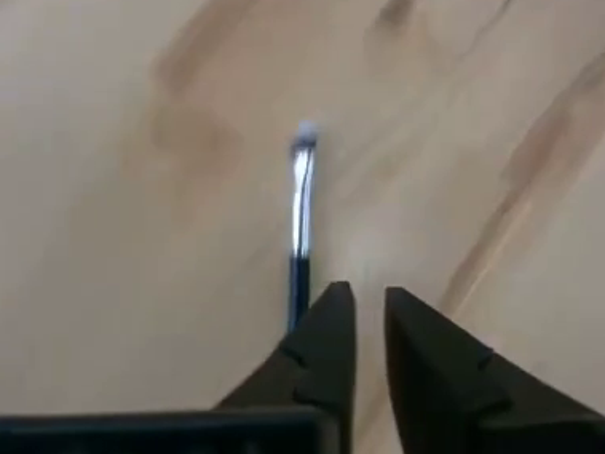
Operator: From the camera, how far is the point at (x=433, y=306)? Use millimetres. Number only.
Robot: 167
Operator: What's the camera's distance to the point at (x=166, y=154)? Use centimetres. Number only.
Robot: 16
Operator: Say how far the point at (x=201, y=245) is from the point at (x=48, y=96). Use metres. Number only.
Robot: 0.06
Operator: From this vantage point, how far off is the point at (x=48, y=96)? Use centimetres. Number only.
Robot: 16
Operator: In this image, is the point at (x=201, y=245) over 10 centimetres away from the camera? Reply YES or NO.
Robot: YES.
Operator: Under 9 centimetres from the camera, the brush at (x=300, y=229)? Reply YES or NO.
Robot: NO.
